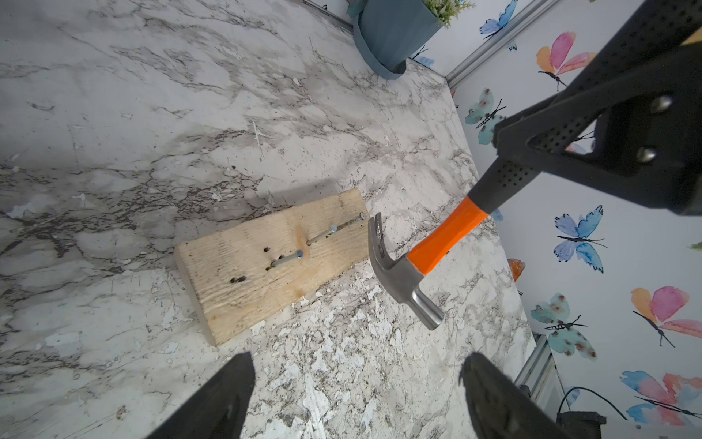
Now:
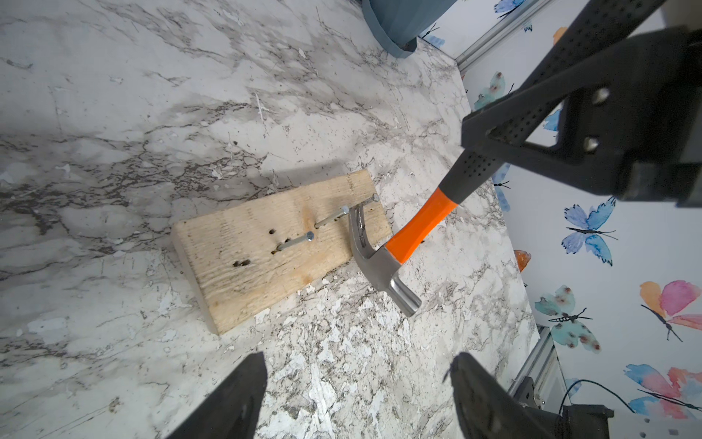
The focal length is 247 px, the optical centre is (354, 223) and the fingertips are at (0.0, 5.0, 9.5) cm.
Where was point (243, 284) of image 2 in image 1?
[239, 299]
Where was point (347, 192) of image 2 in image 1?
[337, 211]
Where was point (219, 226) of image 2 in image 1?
[218, 245]
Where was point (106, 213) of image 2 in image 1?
[116, 236]
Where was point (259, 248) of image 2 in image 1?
[254, 265]
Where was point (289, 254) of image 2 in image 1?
[283, 270]
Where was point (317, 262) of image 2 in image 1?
[309, 277]
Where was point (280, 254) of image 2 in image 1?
[274, 270]
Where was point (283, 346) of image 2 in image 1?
[278, 357]
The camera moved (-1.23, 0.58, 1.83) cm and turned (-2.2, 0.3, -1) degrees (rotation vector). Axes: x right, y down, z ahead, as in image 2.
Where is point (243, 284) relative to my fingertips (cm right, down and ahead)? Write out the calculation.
Match in image 1: (239, 299)
Lens distortion: small
Without the rotation = (239, 299) rotated by (2.2, -0.3, 1) degrees = (237, 287)
Shift in x = 237 - 243 = -6 px, too small to triangulate
Depth: about 18.5 cm
Right of the camera: about -8.4 cm
Down from the camera: about 4.3 cm
Offset = (right, down, depth) - fingertips = (-8.4, 4.3, 18.5) - (0.0, 5.0, 9.5) = (-8.4, -0.7, 9.0) cm
Is that point where the fingertips would close? no
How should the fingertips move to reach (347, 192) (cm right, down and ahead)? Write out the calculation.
Match in image 1: (337, 211)
Lens distortion: small, but non-square pixels can throw off triangulation
Depth: about 26.8 cm
Right of the camera: about -0.8 cm
Down from the camera: about -3.1 cm
Offset = (right, down, depth) - fingertips = (-0.8, -3.1, 26.8) - (0.0, 5.0, 9.5) = (-0.8, -8.1, 17.3) cm
Is that point where the fingertips would close? no
